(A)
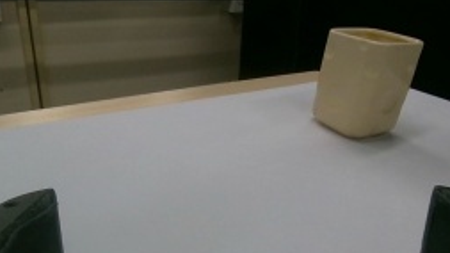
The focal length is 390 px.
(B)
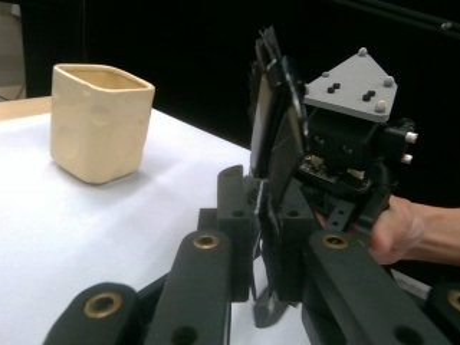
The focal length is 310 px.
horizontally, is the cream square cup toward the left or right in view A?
Right.
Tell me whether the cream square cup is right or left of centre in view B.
Left.
